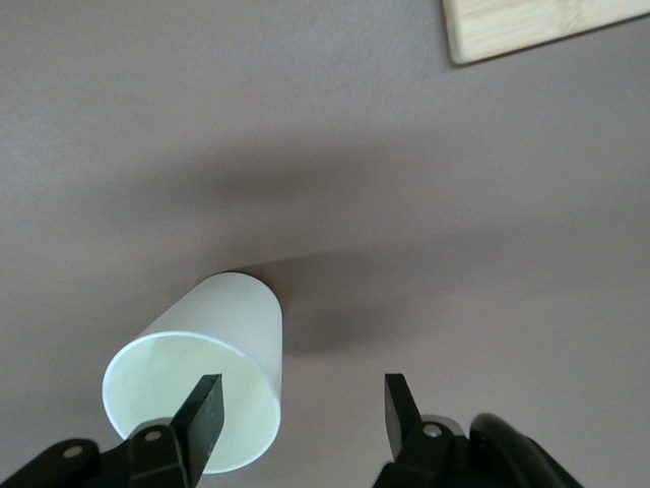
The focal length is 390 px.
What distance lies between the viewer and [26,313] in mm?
246

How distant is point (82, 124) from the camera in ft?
0.676

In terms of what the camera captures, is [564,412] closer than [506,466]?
No

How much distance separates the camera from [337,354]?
0.251 meters

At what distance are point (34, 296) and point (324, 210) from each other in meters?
0.189

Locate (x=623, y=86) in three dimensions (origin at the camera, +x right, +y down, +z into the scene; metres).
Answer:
(0.147, -0.079, 0.194)

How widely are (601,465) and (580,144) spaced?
23.1cm

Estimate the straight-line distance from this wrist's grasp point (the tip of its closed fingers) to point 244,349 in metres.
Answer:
0.029

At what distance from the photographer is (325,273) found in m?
0.232

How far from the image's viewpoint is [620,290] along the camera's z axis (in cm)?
23.2

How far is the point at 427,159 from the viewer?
0.208 meters

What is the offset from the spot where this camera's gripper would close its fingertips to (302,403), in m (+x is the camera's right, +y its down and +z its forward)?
(-0.006, 0.047, 0.101)

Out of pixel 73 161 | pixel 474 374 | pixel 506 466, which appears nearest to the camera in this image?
pixel 506 466

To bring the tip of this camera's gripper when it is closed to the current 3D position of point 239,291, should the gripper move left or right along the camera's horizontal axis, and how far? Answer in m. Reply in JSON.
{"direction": "left", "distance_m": 0.037}

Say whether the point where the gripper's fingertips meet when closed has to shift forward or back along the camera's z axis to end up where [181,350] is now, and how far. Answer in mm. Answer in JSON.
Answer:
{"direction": "forward", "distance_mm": 56}

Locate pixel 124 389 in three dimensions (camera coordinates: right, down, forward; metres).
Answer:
(-0.095, 0.067, 0.182)

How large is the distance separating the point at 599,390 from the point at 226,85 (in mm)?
296

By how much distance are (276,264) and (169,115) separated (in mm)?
99

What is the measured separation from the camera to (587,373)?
0.828ft

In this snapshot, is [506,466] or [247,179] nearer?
[506,466]

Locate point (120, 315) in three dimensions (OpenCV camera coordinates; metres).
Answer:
(-0.130, 0.044, 0.245)

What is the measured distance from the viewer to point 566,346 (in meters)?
0.245

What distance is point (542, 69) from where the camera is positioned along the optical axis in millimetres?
192

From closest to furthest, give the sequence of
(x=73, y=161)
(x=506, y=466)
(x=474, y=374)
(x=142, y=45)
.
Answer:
(x=506, y=466)
(x=142, y=45)
(x=73, y=161)
(x=474, y=374)

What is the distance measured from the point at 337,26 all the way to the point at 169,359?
191 millimetres

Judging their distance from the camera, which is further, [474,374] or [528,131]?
[474,374]

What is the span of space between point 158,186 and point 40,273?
0.097m
